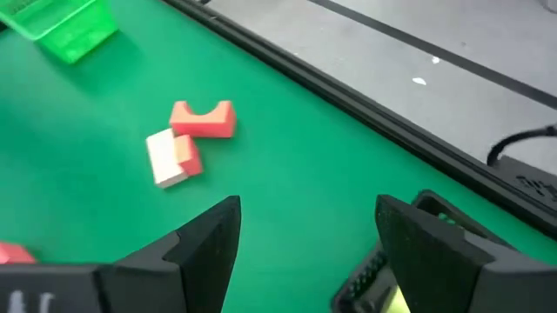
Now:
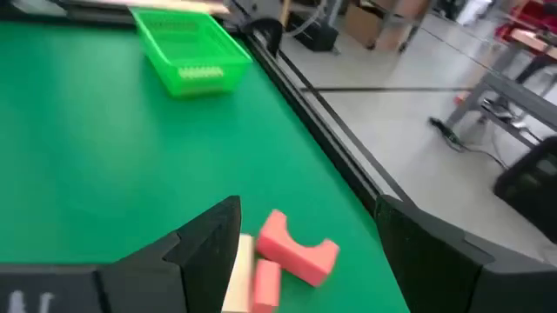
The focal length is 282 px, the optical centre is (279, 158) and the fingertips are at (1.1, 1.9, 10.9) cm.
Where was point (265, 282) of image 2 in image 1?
[182, 148]
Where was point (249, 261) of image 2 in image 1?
[173, 144]
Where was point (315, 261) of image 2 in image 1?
[216, 119]
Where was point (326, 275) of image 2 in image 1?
[232, 125]
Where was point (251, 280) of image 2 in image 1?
[175, 152]
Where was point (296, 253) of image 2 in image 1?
[198, 121]
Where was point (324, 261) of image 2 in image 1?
[220, 116]
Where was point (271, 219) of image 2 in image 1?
[176, 109]
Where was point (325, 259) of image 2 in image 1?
[221, 115]
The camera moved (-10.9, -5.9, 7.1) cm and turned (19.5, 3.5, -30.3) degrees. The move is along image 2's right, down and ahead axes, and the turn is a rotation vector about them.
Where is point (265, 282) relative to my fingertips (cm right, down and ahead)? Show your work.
Same point in image 1: (182, 148)
Lens distortion: small
Corrected for the turn = (182, 148) rotated by (-19.5, -3.5, 30.3) degrees = (155, 187)
Parallax in x = 155 - 265 = -110 px
Pixels from centre = 155 - 279 = -124 px
Depth = (focal length * move right - pixels from centre * move ahead) / parallax = (282 * (-10.9) - (-124) * 7.1) / (-110) = (-3073.8 - (-880.4)) / (-110) = -2193.4 / (-110) = 19.9 cm
Right of the camera = (x - centre x) * depth / focal length = (265 - 279) * 19.9 / 282 = -1.0 cm
Down from the camera = (y - centre y) * depth / focal length = (282 - 158) * 19.9 / 282 = 8.8 cm
Offset = (right, down, depth) - fingertips = (-1.0, 8.8, 19.9) - (1.1, 1.9, 10.9) = (-2.1, 6.9, 9.0) cm
Between the fingers? no
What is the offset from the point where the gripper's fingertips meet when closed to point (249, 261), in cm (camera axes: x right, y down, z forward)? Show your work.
Same point in image 1: (173, 144)
Lens distortion: small
Corrected for the turn = (173, 144) rotated by (-19.5, -3.5, 30.3) degrees = (150, 179)
Parallax in x = 150 - 249 = -99 px
Pixels from centre = 150 - 279 = -129 px
Depth = (focal length * move right - pixels from centre * move ahead) / parallax = (282 * (-10.9) - (-129) * 7.1) / (-99) = (-3073.8 - (-915.9)) / (-99) = -2157.9 / (-99) = 21.8 cm
Right of the camera = (x - centre x) * depth / focal length = (249 - 279) * 21.8 / 282 = -2.3 cm
Down from the camera = (y - centre y) * depth / focal length = (261 - 158) * 21.8 / 282 = 8.0 cm
Offset = (right, down, depth) - fingertips = (-2.3, 8.0, 21.8) - (1.1, 1.9, 10.9) = (-3.4, 6.1, 10.9) cm
Between the fingers? no
